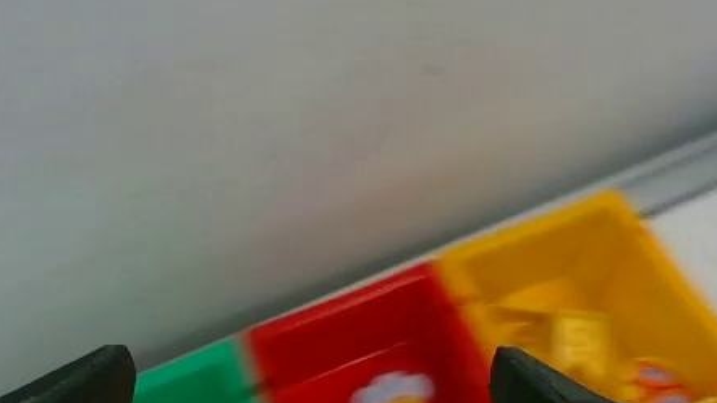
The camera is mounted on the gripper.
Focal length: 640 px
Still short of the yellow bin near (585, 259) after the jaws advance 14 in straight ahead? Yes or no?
No

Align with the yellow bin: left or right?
right

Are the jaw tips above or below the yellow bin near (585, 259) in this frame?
Below

